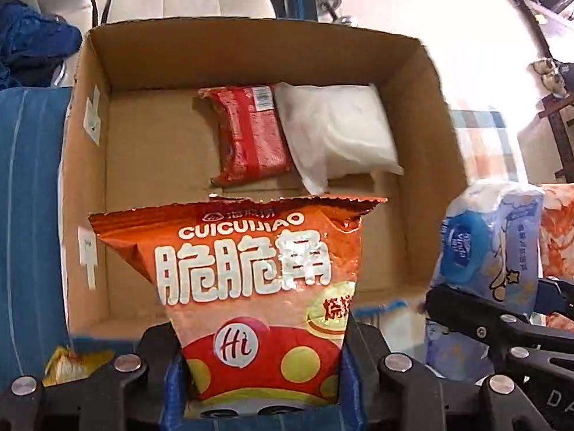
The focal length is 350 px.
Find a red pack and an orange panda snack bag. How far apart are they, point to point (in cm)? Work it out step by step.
Red pack: pixel (255, 151), depth ≈ 34.5 cm
Orange panda snack bag: pixel (255, 282), depth ≈ 9.0 cm
Difference in the image plane ≈ 7.1 cm
Depth difference = 34.5 - 9.0 = 25.5 cm
Distance = √(difference in the image plane² + depth difference²) = √(7.1² + 25.5²) = 26.5 cm
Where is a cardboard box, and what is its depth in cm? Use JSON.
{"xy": [139, 132], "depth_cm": 35.6}
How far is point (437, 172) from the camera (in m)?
0.328
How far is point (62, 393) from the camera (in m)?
0.068
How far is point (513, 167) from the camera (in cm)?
46.3
